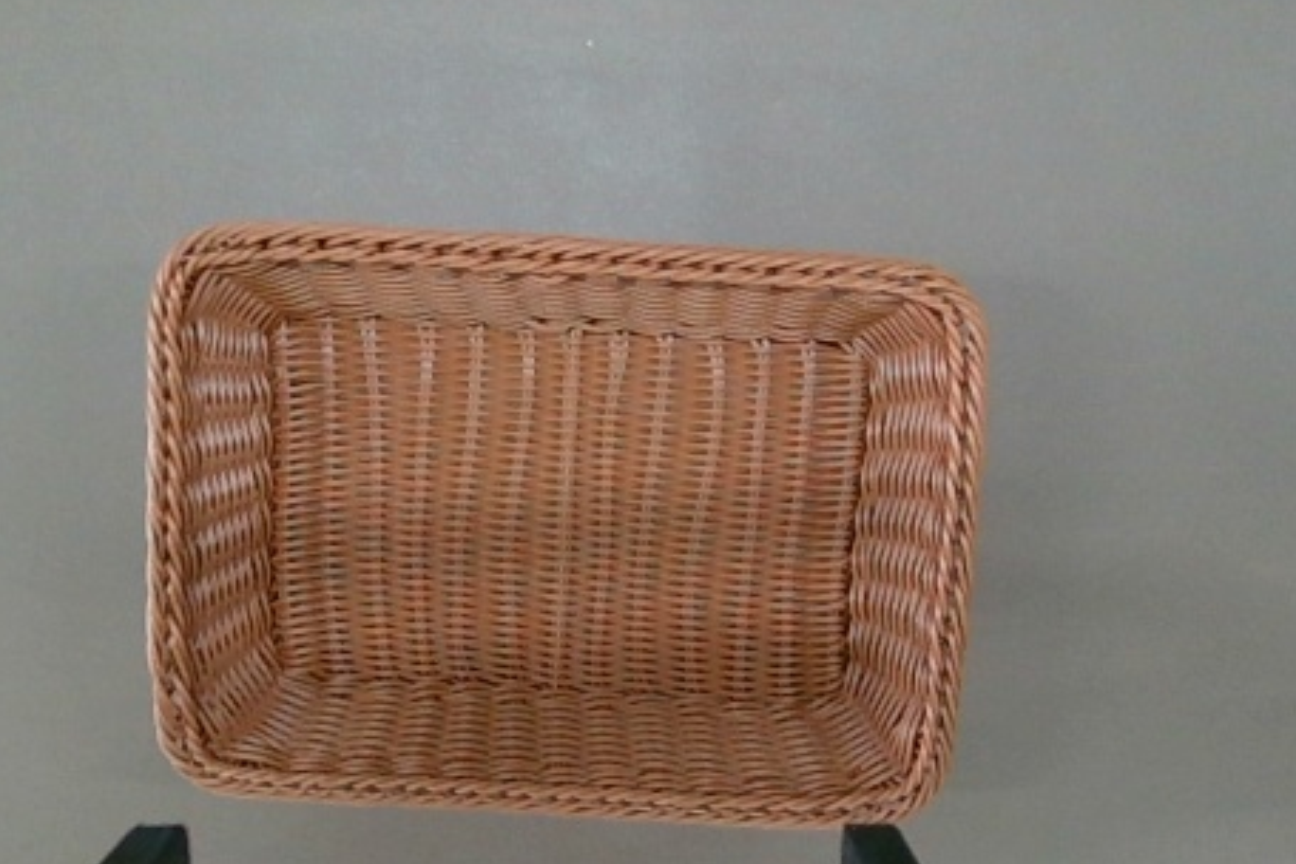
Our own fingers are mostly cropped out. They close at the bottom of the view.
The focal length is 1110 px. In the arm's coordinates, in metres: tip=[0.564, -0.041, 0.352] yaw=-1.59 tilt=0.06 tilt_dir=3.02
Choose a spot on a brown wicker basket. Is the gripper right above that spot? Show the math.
Brown wicker basket: at (564, 527)
Spot straight below the gripper: (572, 452)
Offset right in the image ≈ -0.005 m
Offset up in the image ≈ -0.035 m
Image right, in the arm's axes = (cos(yaw), sin(yaw)) = (cos(-1.59), sin(-1.59)) = (-0.019, -1.000)
Image up, in the arm's axes = (-sin(yaw), cos(yaw)) = (1.000, -0.019)
Move = offset right * image right + offset up * image up = -0.005 * (-0.019, -1.000) + (-0.035) * (1.000, -0.019) = (-0.035, 0.006) m
New position = tip + move = (0.564, -0.041) + (-0.035, 0.006) = (0.529, -0.035) m
Length of the move = sqrt((-0.035)^2 + 0.006^2) = 0.036 m
Lined up (within 0.02 m)? 0.036 >= 0.02, so no
